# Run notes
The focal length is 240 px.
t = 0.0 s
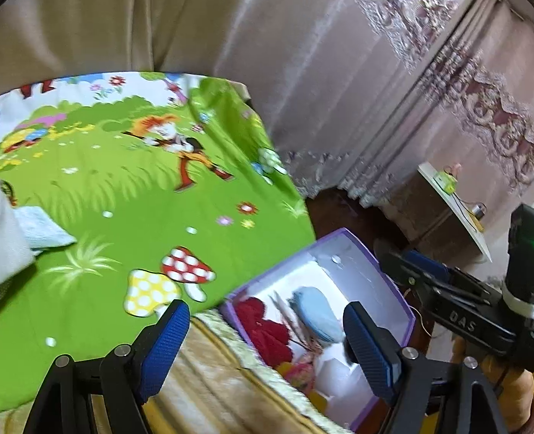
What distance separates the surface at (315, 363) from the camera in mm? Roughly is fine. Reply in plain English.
Seen from the camera, the surface at (315, 363) lies at a depth of 324mm.

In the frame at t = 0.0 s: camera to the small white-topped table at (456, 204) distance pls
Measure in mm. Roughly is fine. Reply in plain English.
The small white-topped table at (456, 204) has a depth from the camera of 1065mm.

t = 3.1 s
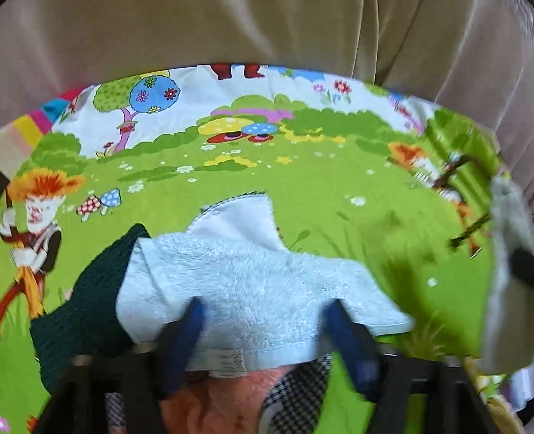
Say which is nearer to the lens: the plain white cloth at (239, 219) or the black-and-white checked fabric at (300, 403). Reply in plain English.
Comparing the plain white cloth at (239, 219) and the black-and-white checked fabric at (300, 403), the smaller distance from the camera belongs to the black-and-white checked fabric.

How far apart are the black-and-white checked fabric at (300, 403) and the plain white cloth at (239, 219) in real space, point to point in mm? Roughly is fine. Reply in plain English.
The distance separating the black-and-white checked fabric at (300, 403) and the plain white cloth at (239, 219) is roughly 119mm.

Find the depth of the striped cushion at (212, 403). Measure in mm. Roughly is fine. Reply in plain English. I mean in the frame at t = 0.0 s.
The range from the camera to the striped cushion at (212, 403) is 122mm.

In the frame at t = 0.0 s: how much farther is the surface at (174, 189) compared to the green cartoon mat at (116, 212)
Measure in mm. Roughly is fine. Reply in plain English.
Depth-wise, the surface at (174, 189) exceeds the green cartoon mat at (116, 212) by 72mm.

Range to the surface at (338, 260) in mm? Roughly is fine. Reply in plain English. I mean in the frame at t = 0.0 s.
From the look of it, the surface at (338, 260) is 479mm from the camera.

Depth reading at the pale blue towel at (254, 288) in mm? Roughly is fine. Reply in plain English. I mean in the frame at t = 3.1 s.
The pale blue towel at (254, 288) has a depth from the camera of 128mm.

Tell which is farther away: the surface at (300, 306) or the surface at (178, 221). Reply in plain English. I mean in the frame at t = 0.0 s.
Comparing the surface at (178, 221) and the surface at (300, 306), the more distant object is the surface at (300, 306).

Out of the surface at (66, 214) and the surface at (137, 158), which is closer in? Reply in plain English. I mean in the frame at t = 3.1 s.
Weighing the surface at (66, 214) against the surface at (137, 158) for camera distance, the nearer is the surface at (66, 214).

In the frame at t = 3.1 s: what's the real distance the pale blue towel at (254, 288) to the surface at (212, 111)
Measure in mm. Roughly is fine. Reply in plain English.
The direct distance between the pale blue towel at (254, 288) and the surface at (212, 111) works out to 358mm.

